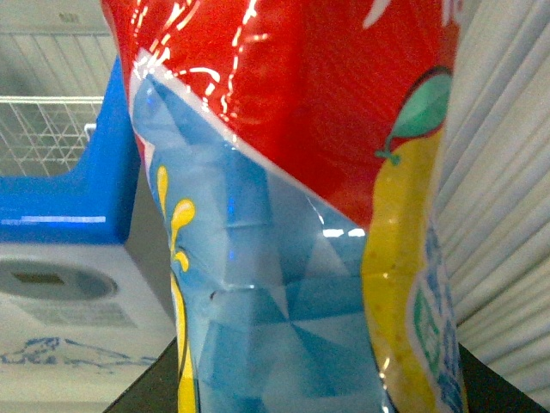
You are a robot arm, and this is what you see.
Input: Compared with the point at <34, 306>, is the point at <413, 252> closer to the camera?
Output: Yes.
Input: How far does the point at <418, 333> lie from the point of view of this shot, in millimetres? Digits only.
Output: 67
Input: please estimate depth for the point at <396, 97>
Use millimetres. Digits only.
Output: 64
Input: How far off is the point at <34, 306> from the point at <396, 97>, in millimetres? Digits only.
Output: 367
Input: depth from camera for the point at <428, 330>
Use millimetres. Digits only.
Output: 68
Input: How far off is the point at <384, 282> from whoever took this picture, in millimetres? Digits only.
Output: 64
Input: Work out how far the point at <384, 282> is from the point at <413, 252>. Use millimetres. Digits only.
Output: 10
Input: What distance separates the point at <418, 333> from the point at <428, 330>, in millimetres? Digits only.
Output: 3
